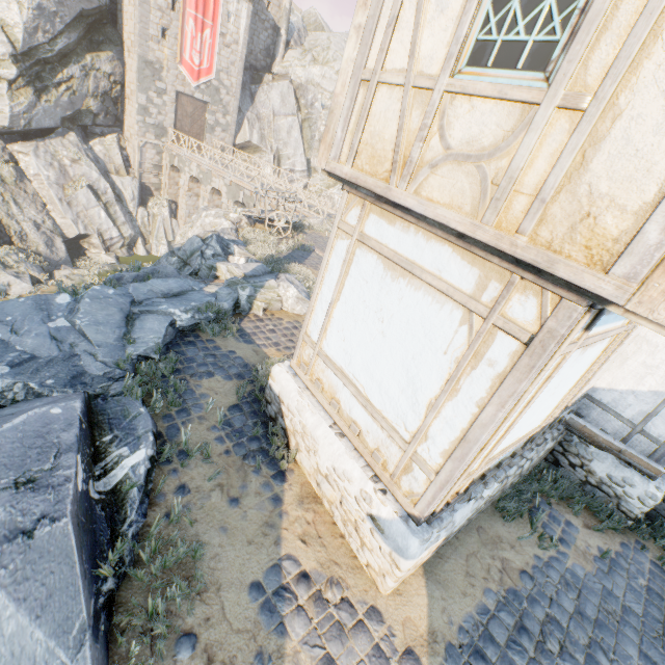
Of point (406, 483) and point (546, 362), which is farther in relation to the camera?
point (406, 483)

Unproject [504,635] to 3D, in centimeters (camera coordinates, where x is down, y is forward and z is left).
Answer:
(366, 402, -208)

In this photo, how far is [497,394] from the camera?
2.95 meters

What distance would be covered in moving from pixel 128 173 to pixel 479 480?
33.5 meters

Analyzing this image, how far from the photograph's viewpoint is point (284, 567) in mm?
3918

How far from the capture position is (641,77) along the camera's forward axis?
6.48ft

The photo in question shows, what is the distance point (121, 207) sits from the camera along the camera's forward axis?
26109 mm

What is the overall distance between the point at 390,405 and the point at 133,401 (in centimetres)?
382

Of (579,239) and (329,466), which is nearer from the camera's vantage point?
(579,239)

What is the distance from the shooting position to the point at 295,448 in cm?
523

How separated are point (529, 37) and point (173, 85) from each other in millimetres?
33073

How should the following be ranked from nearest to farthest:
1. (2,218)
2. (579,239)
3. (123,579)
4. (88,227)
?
1. (579,239)
2. (123,579)
3. (2,218)
4. (88,227)

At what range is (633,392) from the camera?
6.05 m

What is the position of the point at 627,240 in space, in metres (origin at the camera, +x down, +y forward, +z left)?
(-0.58, 2.08, -1.85)

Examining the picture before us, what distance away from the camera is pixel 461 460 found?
3.28 meters

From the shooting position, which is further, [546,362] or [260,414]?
[260,414]

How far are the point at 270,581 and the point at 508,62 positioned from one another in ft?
17.7

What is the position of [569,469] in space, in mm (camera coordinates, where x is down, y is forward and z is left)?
(2769, 6738, -4812)

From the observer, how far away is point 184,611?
3.32m

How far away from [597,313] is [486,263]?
992mm

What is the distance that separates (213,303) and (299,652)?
625 centimetres

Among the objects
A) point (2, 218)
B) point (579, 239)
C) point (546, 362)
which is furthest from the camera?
point (2, 218)

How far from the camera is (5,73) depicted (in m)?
19.2
